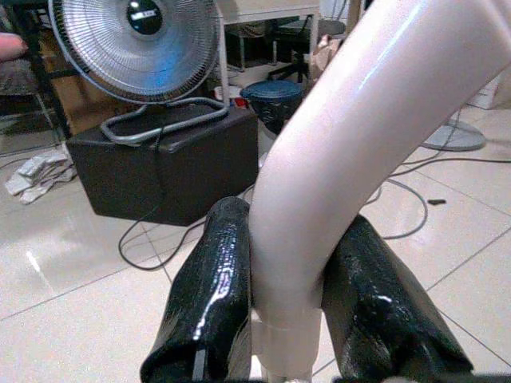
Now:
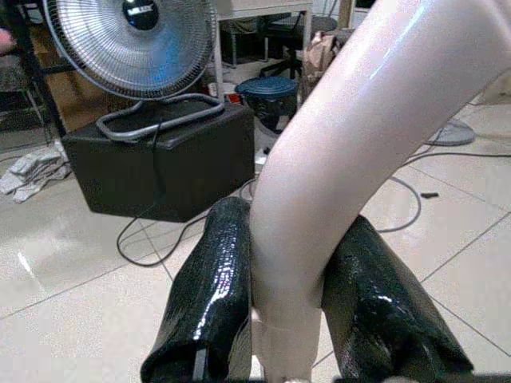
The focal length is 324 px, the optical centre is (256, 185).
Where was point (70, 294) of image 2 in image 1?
[71, 295]
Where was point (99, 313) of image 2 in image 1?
[98, 315]
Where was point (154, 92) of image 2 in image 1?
[158, 96]
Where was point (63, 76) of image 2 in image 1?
[70, 79]
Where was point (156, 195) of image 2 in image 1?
[159, 198]
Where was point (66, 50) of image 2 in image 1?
[71, 55]
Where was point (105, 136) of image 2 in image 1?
[109, 140]
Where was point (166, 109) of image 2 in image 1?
[170, 113]
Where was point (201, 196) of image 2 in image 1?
[204, 200]
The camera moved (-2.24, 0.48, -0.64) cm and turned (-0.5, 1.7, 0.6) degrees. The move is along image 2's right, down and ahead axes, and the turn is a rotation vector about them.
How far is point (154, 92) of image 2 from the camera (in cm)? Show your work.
Same point in image 1: (158, 96)
Lens distortion: small
Corrected for the turn = (158, 96) rotated by (0.5, -1.7, -0.6) degrees = (146, 93)
Parallax in x = 146 - 154 = -8 px, too small to triangulate
Depth by eye ≈ 89.6 cm
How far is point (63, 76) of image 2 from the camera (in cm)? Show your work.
Same point in image 1: (70, 79)
Lens distortion: small
Corrected for the turn = (70, 79) rotated by (0.5, -1.7, -0.6) degrees = (55, 76)
Parallax in x = 55 - 63 = -8 px, too small to triangulate
Depth by eye ≈ 110.1 cm
